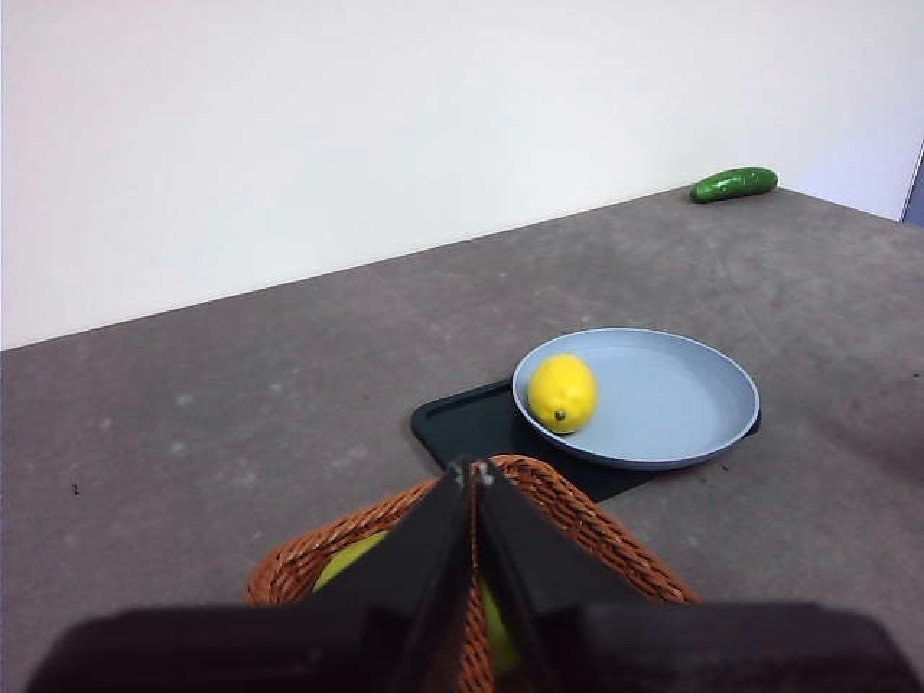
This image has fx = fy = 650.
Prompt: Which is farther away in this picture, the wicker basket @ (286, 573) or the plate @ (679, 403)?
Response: That would be the plate.

